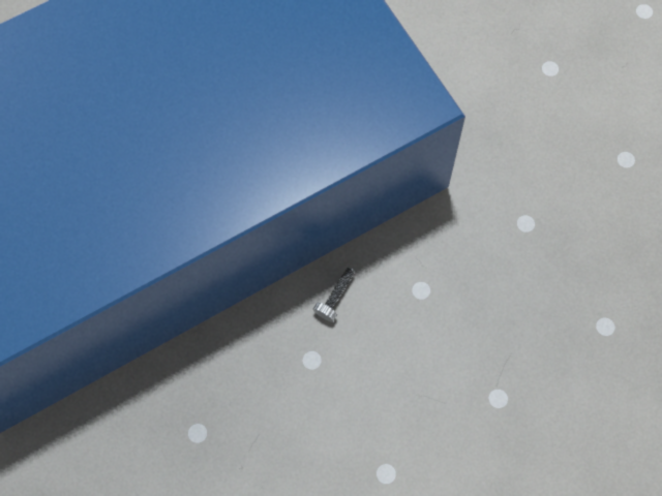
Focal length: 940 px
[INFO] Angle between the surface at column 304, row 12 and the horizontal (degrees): 0
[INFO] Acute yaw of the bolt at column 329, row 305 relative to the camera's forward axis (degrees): 35
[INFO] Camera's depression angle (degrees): 71
